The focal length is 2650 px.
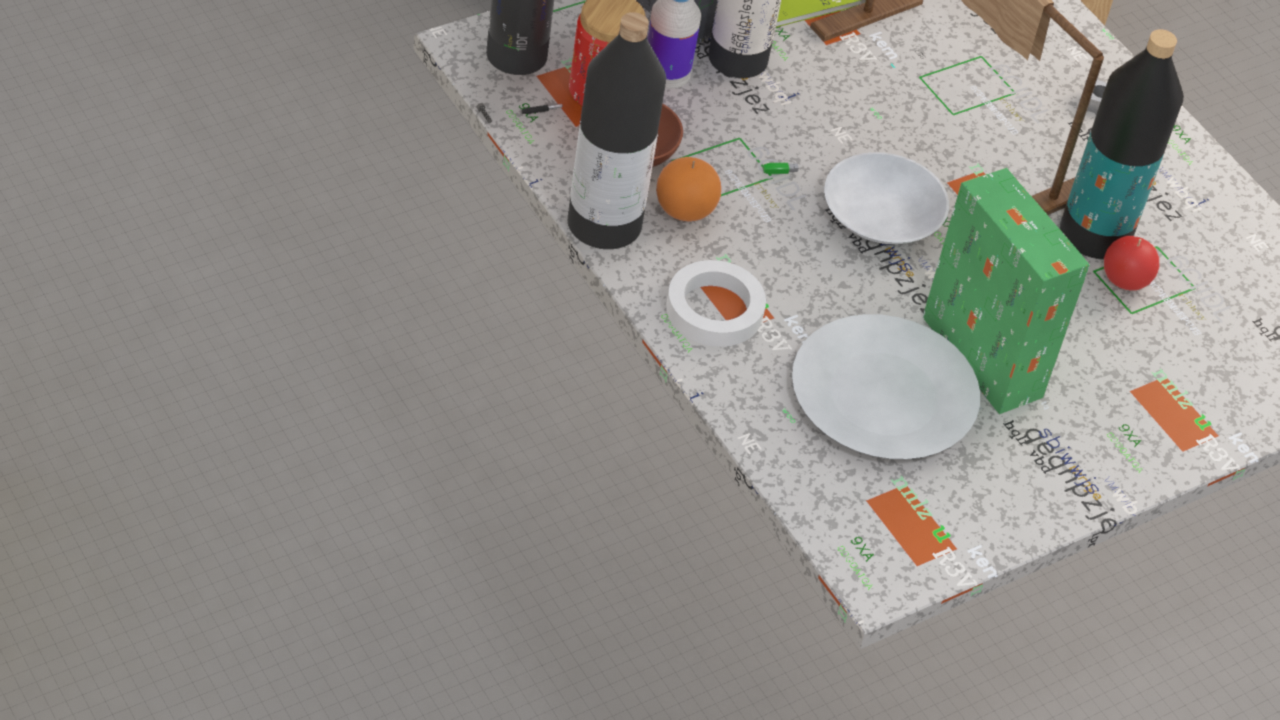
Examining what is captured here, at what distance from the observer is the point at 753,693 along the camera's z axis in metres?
3.693

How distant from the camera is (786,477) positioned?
113.10 inches

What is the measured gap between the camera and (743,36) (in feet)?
10.616

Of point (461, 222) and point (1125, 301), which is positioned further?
point (461, 222)

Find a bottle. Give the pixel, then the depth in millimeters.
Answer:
(1124, 149), 3018 millimeters

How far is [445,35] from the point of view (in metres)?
3.277

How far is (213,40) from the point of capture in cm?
444.0

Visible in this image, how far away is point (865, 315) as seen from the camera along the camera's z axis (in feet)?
9.904

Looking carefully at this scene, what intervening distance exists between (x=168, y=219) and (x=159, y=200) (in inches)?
1.73

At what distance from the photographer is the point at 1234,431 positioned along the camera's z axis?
2992 mm

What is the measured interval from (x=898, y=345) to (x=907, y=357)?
0.018 metres

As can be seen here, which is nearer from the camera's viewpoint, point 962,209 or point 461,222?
point 962,209

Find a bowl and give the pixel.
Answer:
(886,198)

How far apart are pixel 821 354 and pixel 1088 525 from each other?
35.3 centimetres

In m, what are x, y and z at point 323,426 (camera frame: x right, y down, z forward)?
(-0.467, 0.098, 3.920)

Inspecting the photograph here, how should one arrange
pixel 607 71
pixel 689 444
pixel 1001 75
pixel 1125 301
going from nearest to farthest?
pixel 607 71
pixel 1125 301
pixel 1001 75
pixel 689 444

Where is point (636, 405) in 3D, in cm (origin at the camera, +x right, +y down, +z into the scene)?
(-0.5, 6.9, 401.7)

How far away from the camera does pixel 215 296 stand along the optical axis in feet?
13.335

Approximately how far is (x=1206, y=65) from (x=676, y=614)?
5.217 ft
